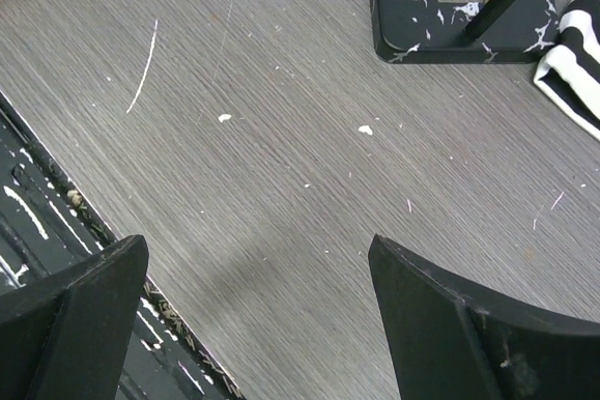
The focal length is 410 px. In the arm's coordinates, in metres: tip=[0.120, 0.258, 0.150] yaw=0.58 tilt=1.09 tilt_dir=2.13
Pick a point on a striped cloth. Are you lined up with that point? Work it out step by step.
Striped cloth: pixel (569, 70)
Going straight down, the gripper lands at: (254, 266)
Offset right in the picture ≈ 0.232 m
Offset up in the picture ≈ 0.140 m
Picture right, in the arm's axes = (cos(yaw), sin(yaw)) = (cos(0.58), sin(0.58)) = (0.836, 0.548)
Picture up, in the arm's axes = (-sin(yaw), cos(yaw)) = (-0.548, 0.836)
Move = offset right * picture right + offset up * picture up = 0.232 * (0.836, 0.548) + 0.140 * (-0.548, 0.836) = (0.117, 0.244) m
New position = tip + move = (0.120, 0.258) + (0.117, 0.244) = (0.237, 0.502) m
Distance to move = sqrt(0.117^2 + 0.244^2) = 0.271 m
Lined up (within 0.02 m)? 0.271 >= 0.02, so no
